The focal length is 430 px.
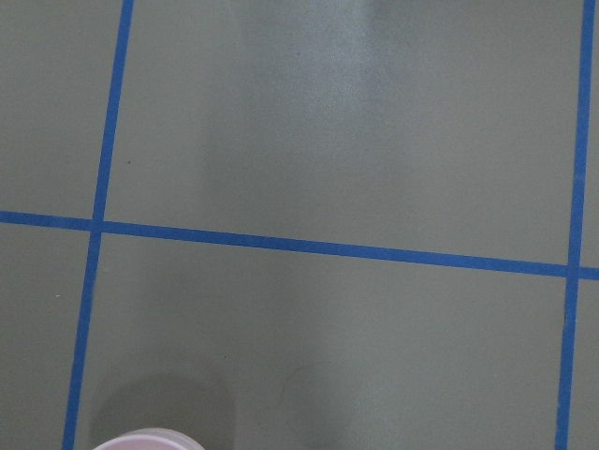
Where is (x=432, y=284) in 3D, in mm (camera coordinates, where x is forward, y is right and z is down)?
(369, 114, 52)

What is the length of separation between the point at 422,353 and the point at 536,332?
0.098m

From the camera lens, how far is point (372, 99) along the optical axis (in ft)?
1.237

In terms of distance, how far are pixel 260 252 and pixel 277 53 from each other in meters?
0.175

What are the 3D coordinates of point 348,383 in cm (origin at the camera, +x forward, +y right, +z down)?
(36.6, 4.2, 13.6)

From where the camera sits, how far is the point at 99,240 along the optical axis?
0.376 metres

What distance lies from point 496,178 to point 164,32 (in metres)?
0.318

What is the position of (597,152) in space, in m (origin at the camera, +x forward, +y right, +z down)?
(0.371, 0.257, -0.061)

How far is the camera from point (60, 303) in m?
0.374

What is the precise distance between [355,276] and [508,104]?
0.656 feet

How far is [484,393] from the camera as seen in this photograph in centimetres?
36.3

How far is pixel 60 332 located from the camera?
37.2 centimetres

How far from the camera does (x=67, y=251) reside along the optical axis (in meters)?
0.376

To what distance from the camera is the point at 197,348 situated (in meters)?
0.370

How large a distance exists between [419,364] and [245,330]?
0.151 metres

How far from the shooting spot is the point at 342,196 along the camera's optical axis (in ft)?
1.227

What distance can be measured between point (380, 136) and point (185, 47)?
189mm

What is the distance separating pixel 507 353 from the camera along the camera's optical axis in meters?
0.365
